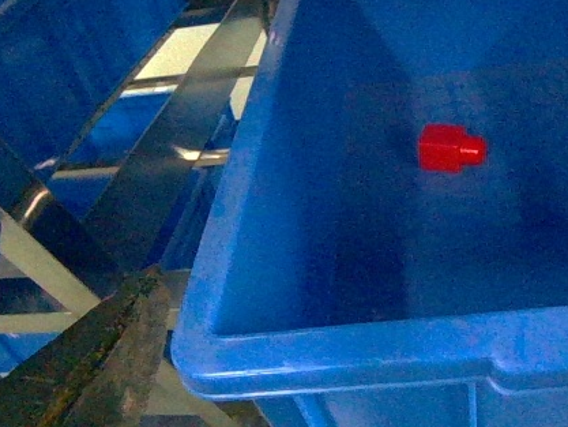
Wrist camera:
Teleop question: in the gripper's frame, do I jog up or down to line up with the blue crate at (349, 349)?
down
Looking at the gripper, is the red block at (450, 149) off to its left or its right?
right
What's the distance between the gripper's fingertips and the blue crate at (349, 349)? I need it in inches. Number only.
3.6
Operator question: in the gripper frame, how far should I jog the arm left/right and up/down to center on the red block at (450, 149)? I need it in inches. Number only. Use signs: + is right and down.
[3.1, 6.6]
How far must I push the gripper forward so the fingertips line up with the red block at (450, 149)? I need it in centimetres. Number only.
36.1
